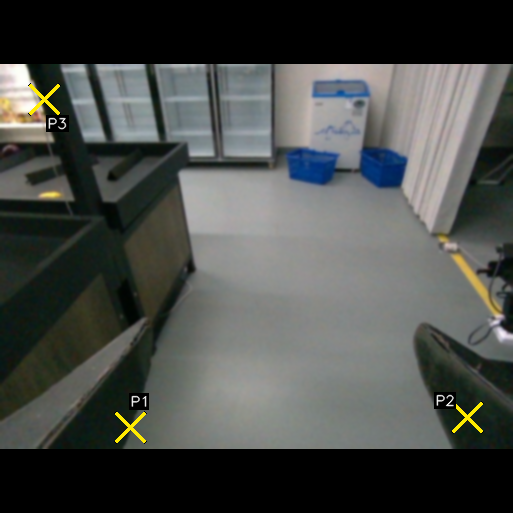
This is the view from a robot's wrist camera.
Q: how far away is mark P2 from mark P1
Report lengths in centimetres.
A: About 8.7 cm, straight-line.
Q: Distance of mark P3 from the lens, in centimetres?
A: Somewhere near 75.2 cm.
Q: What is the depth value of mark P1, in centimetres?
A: Looks like 8.6 cm.
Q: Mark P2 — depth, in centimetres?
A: Approximately 7.8 cm.
